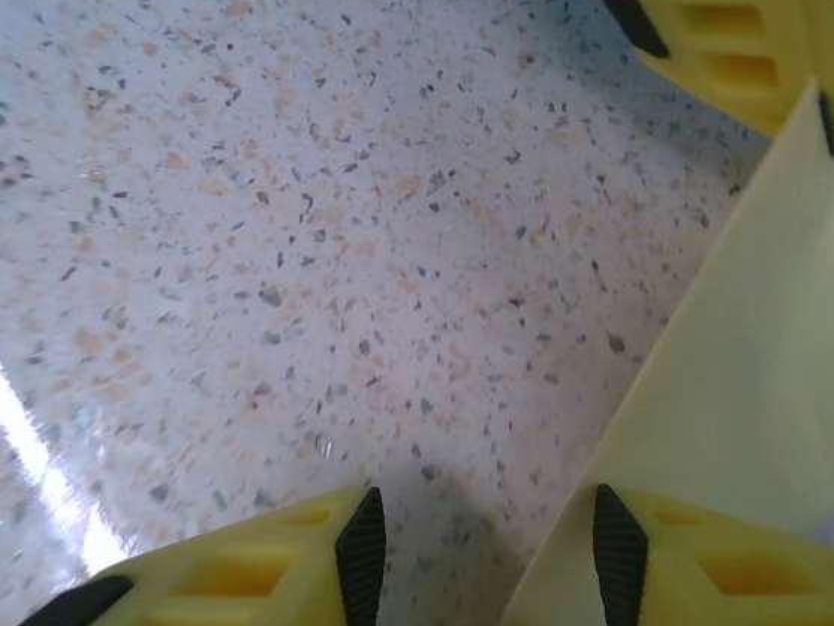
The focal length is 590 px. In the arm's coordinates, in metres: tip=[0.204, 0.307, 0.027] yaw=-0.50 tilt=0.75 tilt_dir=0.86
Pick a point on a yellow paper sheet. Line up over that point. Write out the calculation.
Yellow paper sheet: pixel (800, 372)
Where the gripper would land: (471, 508)
Offset right in the image ~ 0.068 m
Offset up in the image ~ 0.026 m
Image right, in the arm's axes = (cos(yaw), sin(yaw)) = (cos(-0.50), sin(-0.50)) = (0.878, -0.479)
Image up, in the arm's axes = (-sin(yaw), cos(yaw)) = (0.479, 0.878)
Move = offset right * image right + offset up * image up = 0.068 * (0.878, -0.479) + 0.026 * (0.479, 0.878) = (0.072, -0.010) m
Goal = tip + move = (0.204, 0.307) + (0.072, -0.010) = (0.276, 0.297) m
Length of the move = sqrt(0.072**2 + (-0.010)**2) = 0.073 m
Lined up to begin with (within 0.02 m)? 0.073 >= 0.02, so no
